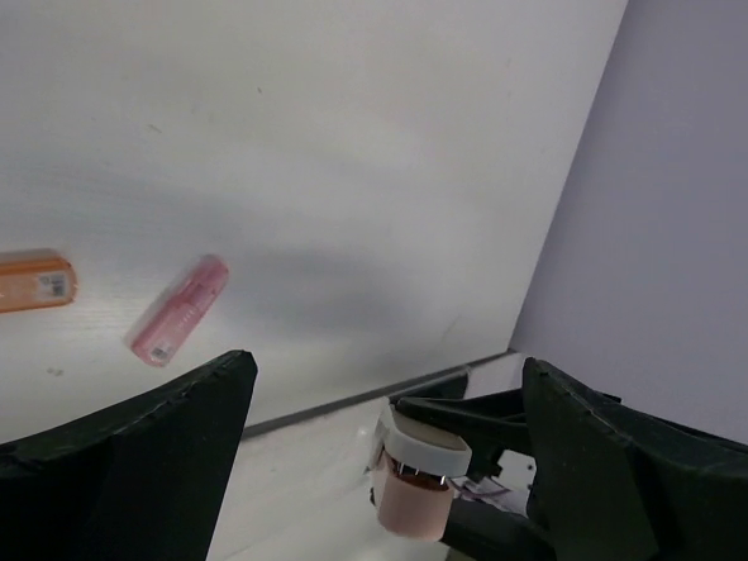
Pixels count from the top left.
How far left or right of the fingertips is the orange marker at (38, 279)? [mm]
193 to the left
How much reach is still needed along the approach axis to get level with the orange marker at (38, 279)? [mm]
97
